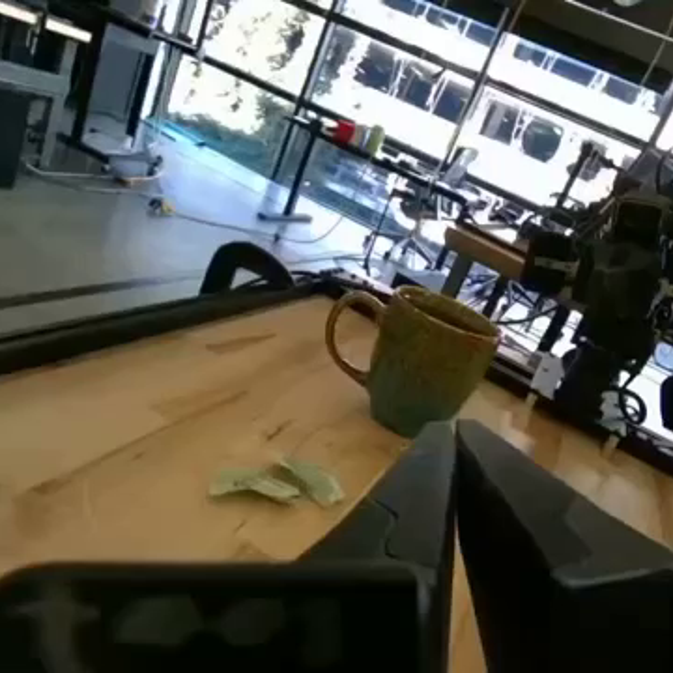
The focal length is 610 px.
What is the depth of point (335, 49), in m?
4.384
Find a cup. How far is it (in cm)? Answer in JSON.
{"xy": [440, 339], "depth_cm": 49.8}
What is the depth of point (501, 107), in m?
4.228
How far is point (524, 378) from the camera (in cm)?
78.1
